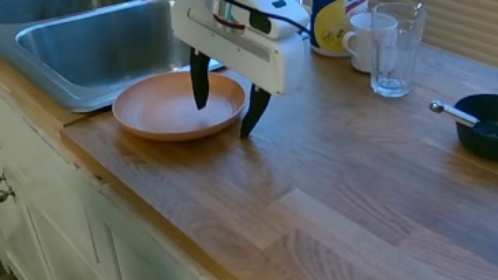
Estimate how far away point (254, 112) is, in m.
0.71
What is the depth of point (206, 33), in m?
0.69
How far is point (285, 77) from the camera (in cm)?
63.8
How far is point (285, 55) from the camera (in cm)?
62.3
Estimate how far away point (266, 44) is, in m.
0.63
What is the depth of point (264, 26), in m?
0.61
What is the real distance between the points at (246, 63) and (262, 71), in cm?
2.7
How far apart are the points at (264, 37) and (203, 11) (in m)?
0.11
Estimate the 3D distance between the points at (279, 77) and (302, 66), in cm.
3.3
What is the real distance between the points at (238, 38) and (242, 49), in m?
0.01
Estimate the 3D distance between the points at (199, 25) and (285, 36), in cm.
14.3
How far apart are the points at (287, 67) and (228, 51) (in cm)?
9.5
